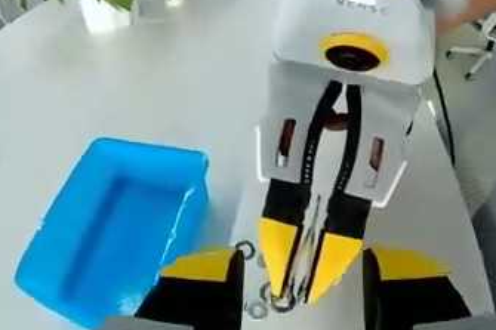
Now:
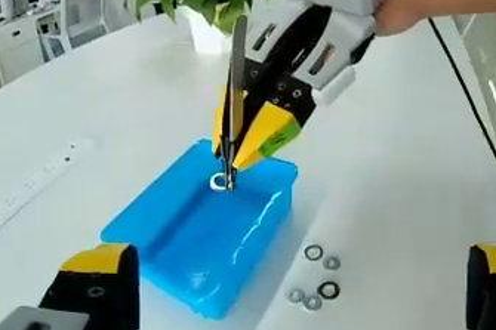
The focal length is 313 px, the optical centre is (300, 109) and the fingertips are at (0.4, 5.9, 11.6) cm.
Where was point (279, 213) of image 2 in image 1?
[196, 213]
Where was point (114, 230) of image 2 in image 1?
[29, 262]
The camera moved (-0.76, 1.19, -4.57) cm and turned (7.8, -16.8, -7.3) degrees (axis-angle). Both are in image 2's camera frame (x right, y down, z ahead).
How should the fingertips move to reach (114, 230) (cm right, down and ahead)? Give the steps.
Match in image 1: (29, 262)
Lens distortion: too large to triangulate
Depth ~ 22.5 cm
Right of the camera ~ -16.3 cm
Down from the camera ~ 10.6 cm
Offset = (right, down, depth) - fingertips = (-16.3, 10.6, 22.5) - (0.4, 5.9, 11.6) = (-16.7, 4.7, 10.9) cm
If I closed now, would that point be between the fingertips? no
